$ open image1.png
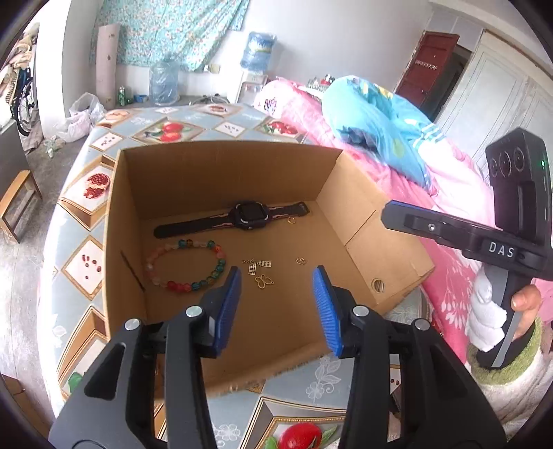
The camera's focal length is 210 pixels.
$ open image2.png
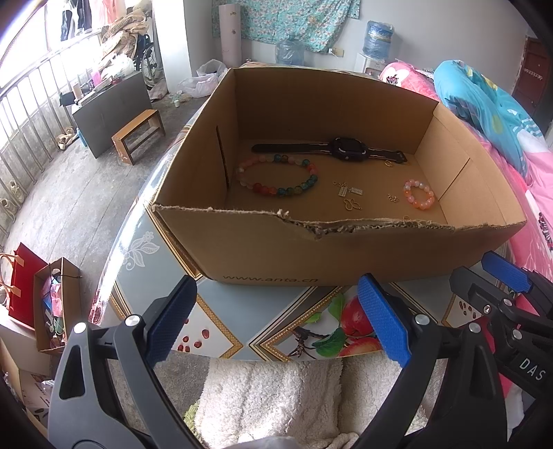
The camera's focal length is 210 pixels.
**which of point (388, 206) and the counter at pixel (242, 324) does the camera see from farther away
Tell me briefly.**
My answer is point (388, 206).

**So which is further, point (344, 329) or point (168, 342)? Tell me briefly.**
Point (344, 329), it's more distant.

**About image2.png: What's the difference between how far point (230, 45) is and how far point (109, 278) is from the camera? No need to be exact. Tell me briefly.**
Just about 124 centimetres.

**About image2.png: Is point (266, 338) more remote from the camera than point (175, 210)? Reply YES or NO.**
YES

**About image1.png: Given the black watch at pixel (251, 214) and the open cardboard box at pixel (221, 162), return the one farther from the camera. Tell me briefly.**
The black watch, I'd say.

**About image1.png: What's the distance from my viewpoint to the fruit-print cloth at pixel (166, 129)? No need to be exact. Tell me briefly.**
Maybe 40 centimetres.

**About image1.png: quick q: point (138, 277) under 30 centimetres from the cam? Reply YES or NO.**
YES

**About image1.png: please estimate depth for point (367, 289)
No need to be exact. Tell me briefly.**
Its depth is about 28 centimetres.

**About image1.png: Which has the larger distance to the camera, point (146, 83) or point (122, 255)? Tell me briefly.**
Point (146, 83), by depth.

